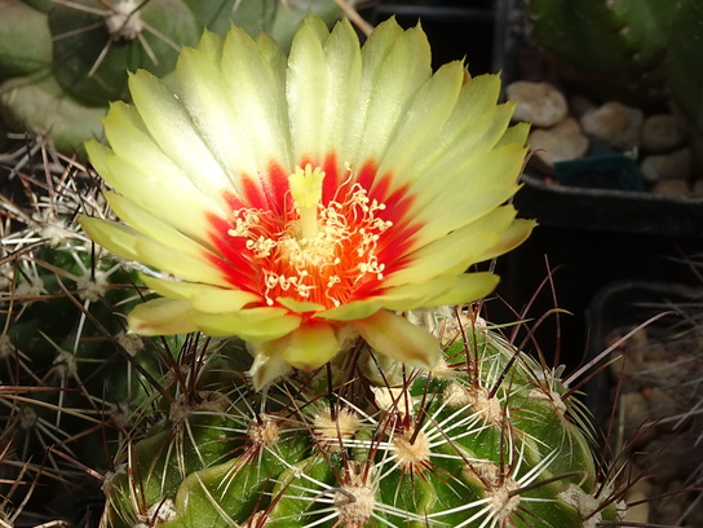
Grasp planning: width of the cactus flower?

That'd be about 4.8 centimetres.

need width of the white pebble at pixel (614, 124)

roughly 1.1 centimetres

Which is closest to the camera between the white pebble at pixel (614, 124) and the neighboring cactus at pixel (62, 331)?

The nearer one is the neighboring cactus.

